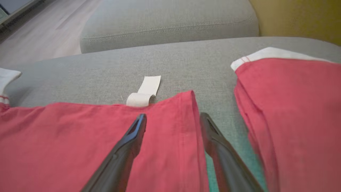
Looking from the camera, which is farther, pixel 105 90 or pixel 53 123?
pixel 105 90

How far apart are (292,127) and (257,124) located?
20 mm

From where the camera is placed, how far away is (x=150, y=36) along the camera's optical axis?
34.6 cm

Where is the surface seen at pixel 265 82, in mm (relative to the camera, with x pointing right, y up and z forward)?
(80, 20, 108)

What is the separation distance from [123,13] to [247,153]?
0.451 metres

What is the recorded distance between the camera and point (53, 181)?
116 mm

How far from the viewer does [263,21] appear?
34.4 cm

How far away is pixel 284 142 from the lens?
0.082 metres

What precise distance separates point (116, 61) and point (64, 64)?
4.27 inches

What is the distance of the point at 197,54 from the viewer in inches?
8.15

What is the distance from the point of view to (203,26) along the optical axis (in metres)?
0.324

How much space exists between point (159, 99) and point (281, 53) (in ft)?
0.432

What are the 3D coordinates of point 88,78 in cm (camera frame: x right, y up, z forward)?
(-12.5, 4.2, 19.7)

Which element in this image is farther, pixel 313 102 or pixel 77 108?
pixel 77 108

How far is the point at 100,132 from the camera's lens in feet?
0.438

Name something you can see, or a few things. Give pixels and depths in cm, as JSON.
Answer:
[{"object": "white tag", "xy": [144, 91], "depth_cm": 16.5}]

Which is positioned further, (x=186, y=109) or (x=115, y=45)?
(x=115, y=45)

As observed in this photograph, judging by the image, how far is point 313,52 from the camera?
0.629ft
